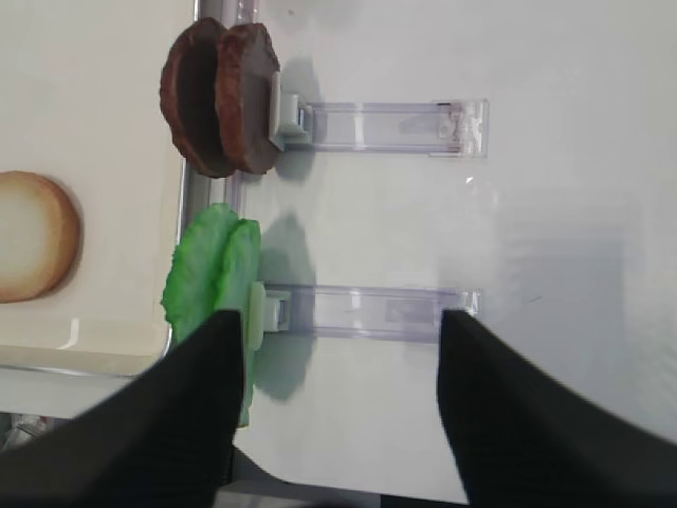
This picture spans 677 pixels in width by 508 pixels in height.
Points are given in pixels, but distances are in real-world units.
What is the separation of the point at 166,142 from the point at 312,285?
14.9 centimetres

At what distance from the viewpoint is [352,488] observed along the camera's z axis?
340mm

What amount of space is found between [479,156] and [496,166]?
13 mm

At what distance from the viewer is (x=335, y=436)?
34.2 cm

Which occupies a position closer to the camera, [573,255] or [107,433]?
[107,433]

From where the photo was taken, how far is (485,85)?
1.130 ft

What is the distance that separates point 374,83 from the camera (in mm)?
355

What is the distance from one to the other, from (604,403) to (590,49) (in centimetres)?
22.4

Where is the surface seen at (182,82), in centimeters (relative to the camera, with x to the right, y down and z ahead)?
(-8.5, -8.3, 27.7)

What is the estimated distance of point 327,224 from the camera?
13.91 inches

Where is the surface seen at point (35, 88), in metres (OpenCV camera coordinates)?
(-0.229, -0.112, 0.390)

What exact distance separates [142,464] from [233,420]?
50 mm

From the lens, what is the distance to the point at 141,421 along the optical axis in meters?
0.07

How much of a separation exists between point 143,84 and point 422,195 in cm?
21.9

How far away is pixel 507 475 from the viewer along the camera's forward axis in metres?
0.08

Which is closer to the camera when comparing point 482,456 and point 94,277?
point 482,456

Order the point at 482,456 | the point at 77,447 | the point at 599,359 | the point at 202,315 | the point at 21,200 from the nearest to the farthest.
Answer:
the point at 77,447 < the point at 482,456 < the point at 202,315 < the point at 599,359 < the point at 21,200

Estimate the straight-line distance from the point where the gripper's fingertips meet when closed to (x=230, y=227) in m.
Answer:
0.18

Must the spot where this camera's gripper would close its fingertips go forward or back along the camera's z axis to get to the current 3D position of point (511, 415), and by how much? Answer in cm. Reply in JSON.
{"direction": "back", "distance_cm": 4.5}

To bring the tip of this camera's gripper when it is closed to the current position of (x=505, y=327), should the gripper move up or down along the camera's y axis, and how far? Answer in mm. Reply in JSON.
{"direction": "down", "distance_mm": 32}

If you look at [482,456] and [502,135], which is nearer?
[482,456]

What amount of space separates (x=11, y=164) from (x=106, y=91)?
0.09 meters

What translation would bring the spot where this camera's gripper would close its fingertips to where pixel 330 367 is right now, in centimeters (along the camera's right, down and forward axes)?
(-0.7, 6.2, 22.3)

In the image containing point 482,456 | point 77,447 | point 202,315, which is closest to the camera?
point 77,447

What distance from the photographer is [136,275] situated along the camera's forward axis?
1.211 feet

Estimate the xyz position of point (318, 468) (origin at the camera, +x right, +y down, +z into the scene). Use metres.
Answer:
(-0.015, 0.152, 0.343)

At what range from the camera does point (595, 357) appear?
0.32 metres
